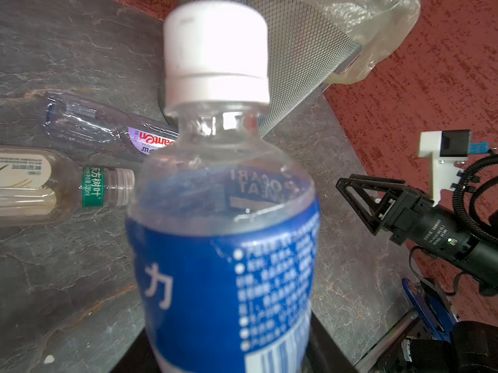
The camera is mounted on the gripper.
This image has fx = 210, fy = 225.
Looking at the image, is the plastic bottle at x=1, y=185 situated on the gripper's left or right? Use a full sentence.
The side of the gripper that the plastic bottle at x=1, y=185 is on is the left.
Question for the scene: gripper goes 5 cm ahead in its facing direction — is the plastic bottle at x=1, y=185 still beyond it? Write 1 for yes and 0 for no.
1
